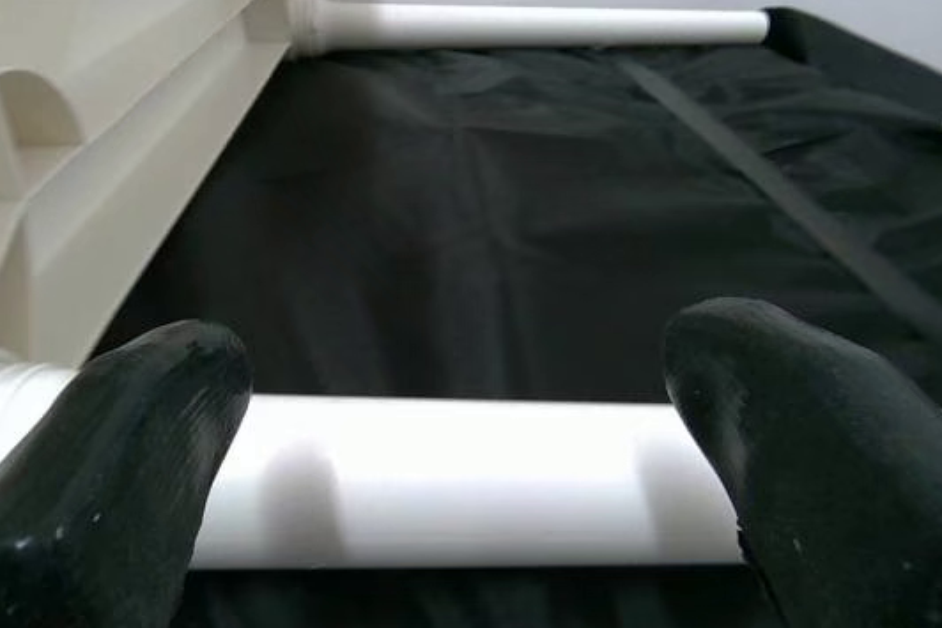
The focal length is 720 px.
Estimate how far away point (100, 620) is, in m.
0.061
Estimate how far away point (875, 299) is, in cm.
24.0
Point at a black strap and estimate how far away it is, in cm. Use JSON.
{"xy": [895, 289], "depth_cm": 24.5}
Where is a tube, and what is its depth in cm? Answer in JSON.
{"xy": [323, 27], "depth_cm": 46.8}
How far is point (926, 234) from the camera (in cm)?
27.8
